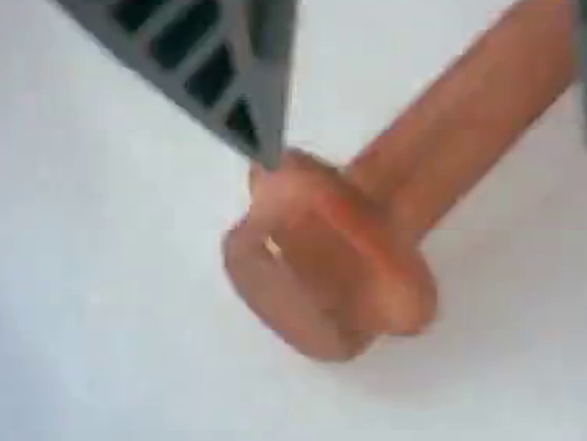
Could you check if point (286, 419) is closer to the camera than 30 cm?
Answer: Yes.
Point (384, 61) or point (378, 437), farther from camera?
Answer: Point (378, 437).
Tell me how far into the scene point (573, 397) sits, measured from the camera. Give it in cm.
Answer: 16.4 cm.
